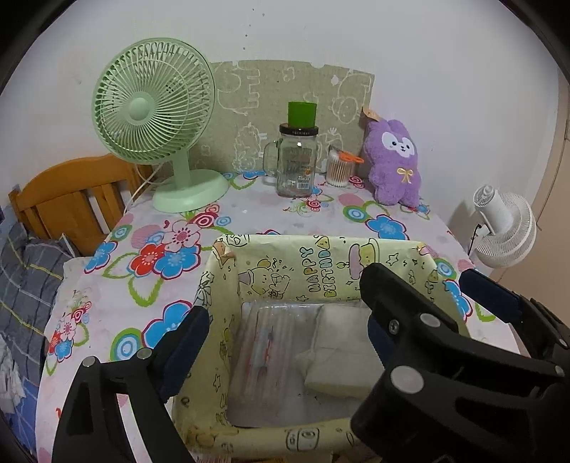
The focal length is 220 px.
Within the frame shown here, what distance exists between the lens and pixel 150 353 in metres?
0.067

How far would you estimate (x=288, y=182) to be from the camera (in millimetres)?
407

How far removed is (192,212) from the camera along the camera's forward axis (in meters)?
0.384

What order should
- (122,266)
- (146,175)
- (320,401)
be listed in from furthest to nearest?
(146,175) > (122,266) > (320,401)

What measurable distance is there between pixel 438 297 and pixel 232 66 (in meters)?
0.550

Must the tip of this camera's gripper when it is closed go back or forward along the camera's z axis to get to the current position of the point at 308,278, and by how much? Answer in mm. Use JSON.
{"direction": "forward", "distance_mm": 74}

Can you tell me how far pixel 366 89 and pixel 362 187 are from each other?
25.4cm

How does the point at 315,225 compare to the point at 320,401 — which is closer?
the point at 320,401

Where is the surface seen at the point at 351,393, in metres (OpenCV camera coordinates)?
(0.055, 0.125, 0.154)

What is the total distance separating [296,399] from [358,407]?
0.193 feet

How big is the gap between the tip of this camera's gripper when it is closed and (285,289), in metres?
0.083

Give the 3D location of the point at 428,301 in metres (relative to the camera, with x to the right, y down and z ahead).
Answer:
(0.051, 0.019, 0.066)

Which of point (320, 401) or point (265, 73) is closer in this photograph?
point (320, 401)

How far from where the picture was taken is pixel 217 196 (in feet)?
1.372

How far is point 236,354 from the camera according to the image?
18.4cm

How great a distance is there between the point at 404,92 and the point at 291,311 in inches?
22.58

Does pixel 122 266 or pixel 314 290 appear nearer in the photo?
pixel 314 290

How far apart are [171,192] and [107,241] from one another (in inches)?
6.61

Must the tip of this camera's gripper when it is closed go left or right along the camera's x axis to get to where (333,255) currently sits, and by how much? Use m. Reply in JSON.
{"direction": "right", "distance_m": 0.041}

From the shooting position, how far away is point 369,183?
0.511 m

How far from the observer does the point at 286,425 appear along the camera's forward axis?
0.144 metres

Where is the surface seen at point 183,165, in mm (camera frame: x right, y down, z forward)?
(-210, -169, 386)

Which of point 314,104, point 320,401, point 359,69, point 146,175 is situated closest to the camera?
point 320,401

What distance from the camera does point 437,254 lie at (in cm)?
32.7

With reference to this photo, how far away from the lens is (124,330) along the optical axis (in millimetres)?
198

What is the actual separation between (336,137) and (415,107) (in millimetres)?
248

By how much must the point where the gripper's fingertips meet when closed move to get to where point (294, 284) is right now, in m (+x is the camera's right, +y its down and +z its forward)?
(0.007, 0.000, 0.079)
